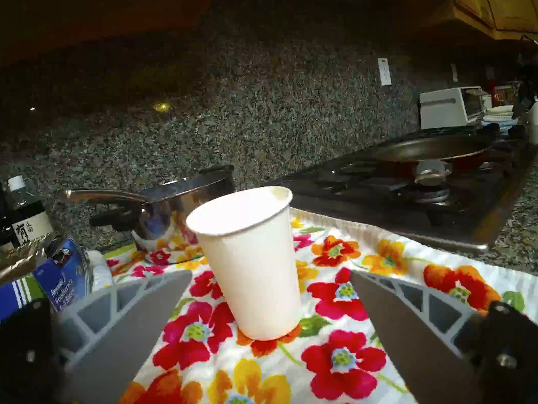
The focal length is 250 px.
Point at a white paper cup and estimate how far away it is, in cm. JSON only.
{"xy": [243, 233], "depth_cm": 15.1}
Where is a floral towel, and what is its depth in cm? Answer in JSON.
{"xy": [320, 390], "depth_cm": 13.9}
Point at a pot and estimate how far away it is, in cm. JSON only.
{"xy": [153, 214], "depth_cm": 33.4}
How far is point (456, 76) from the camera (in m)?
1.336
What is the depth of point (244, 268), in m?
0.161
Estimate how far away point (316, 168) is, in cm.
69.9
